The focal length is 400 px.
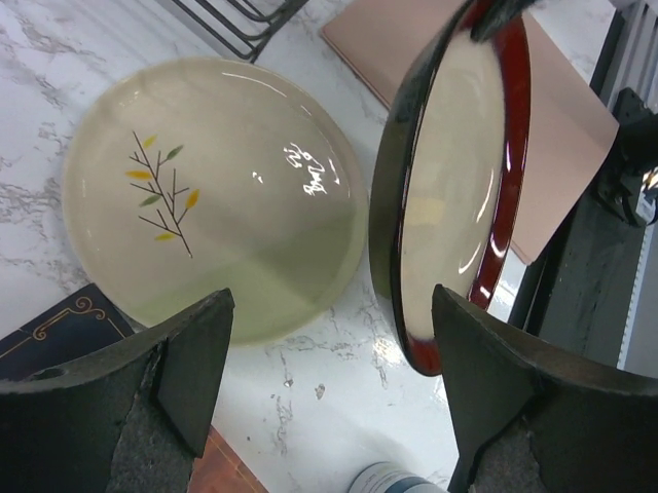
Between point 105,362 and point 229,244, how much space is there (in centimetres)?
20.5

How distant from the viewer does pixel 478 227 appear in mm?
264

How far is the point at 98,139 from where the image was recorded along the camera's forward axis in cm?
26.3

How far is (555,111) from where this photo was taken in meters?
0.460

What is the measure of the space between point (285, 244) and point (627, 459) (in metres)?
0.259

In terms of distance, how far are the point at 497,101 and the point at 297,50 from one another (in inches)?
7.14

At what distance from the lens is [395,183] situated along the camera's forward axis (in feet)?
0.480

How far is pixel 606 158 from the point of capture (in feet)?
1.580

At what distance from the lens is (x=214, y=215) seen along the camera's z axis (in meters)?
0.283

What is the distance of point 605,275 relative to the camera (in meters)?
0.454

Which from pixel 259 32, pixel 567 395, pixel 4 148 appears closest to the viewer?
pixel 567 395

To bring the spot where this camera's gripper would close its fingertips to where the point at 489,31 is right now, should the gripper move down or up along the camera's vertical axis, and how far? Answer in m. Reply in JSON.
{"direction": "up", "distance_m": 0.126}

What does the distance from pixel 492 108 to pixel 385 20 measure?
19.7cm

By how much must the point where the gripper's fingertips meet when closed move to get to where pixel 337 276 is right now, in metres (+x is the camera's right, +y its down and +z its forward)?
(0.004, 0.003, 0.162)

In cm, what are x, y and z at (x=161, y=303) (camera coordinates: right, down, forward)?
(-11.2, 3.6, 25.9)

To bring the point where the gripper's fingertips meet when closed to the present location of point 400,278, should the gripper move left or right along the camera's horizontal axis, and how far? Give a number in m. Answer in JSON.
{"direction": "right", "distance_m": 0.027}

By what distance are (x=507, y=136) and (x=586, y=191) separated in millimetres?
267

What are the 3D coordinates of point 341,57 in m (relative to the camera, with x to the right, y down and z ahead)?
(0.006, -0.172, 0.361)

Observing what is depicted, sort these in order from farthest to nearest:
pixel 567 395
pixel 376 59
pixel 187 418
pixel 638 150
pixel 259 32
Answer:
pixel 638 150
pixel 376 59
pixel 259 32
pixel 187 418
pixel 567 395

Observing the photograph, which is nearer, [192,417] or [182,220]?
[192,417]

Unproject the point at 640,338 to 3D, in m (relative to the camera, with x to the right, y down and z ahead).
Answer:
(0.350, 0.104, 0.458)

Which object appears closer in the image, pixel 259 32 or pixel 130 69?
pixel 130 69

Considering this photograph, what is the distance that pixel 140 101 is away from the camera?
0.908 ft

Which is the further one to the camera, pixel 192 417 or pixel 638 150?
pixel 638 150

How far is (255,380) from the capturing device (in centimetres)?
27.9

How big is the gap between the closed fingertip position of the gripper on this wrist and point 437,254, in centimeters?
8.7

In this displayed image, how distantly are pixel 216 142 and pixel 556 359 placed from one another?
10.65 inches
